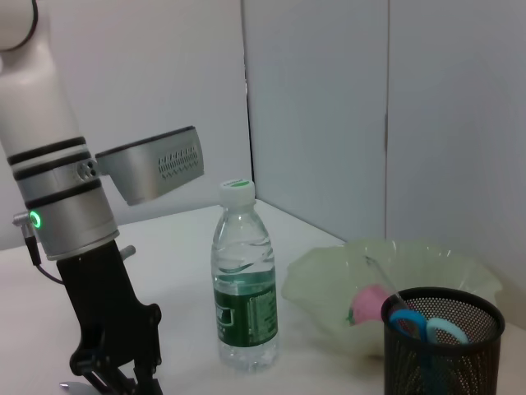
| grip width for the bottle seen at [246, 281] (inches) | 2.3 |
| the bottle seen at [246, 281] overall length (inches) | 7.1 |
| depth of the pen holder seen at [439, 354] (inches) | 12.7 |
